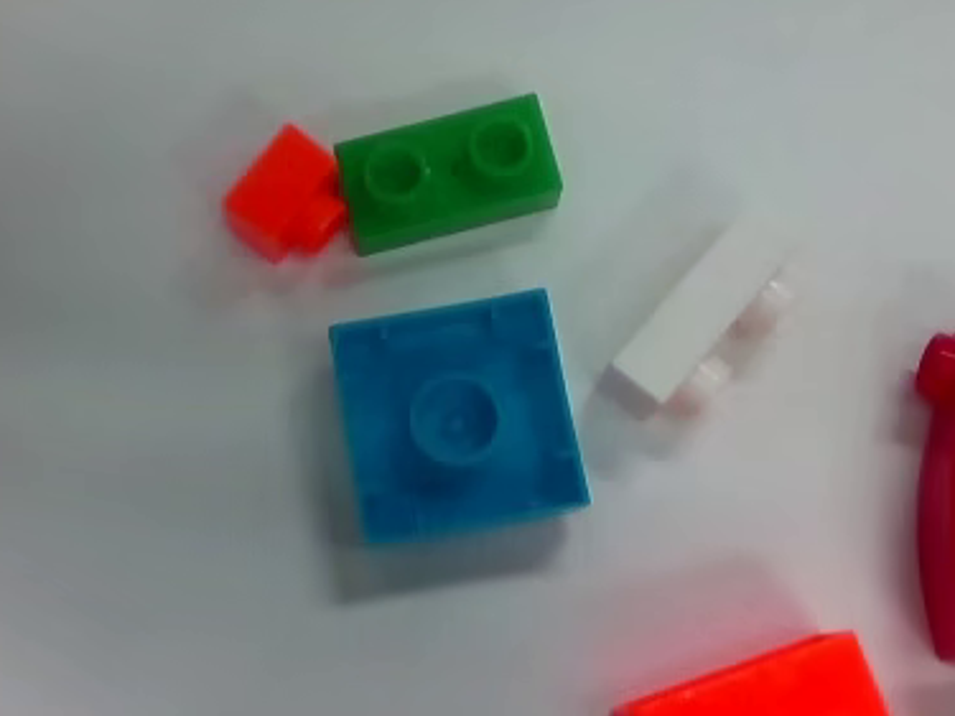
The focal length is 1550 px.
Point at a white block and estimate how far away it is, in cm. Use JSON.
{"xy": [732, 289], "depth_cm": 21.9}
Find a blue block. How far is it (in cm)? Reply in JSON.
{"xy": [462, 439], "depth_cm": 22.1}
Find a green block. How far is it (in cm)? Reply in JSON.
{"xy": [477, 166], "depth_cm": 22.7}
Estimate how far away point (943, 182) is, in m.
0.235
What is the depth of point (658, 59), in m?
0.242
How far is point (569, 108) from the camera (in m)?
0.241
